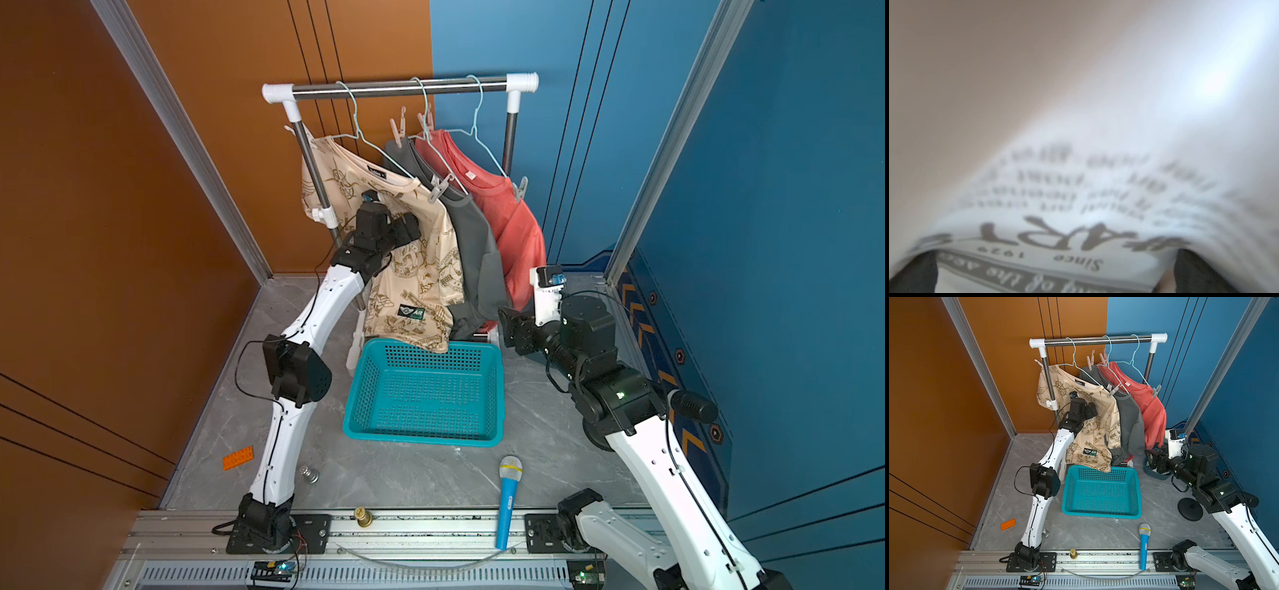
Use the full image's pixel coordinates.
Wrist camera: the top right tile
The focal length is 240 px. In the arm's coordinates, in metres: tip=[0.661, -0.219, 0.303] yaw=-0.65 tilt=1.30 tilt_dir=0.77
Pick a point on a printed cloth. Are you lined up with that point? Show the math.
Printed cloth: at (1057, 286)
Where the gripper would land if it went straight down: (1058, 261)
Offset right in the picture ≈ 0.006 m
Offset up in the picture ≈ -0.004 m
Picture right, in the arm's axes = (cos(yaw), sin(yaw)) = (cos(-0.65), sin(-0.65)) = (0.796, -0.605)
Picture up, in the arm's axes = (-sin(yaw), cos(yaw)) = (0.605, 0.796)
Move = offset right × picture right + offset up × picture up = 0.006 × (0.796, -0.605) + (-0.004) × (0.605, 0.796) = (0.002, -0.007) m
Goal = tip + move = (0.661, -0.219) + (0.002, -0.007) = (0.663, -0.226) m
Length of the move = √(0.002² + (-0.007)²) = 0.007 m
Lined up (within 0.02 m)? 0.007 < 0.02, so yes
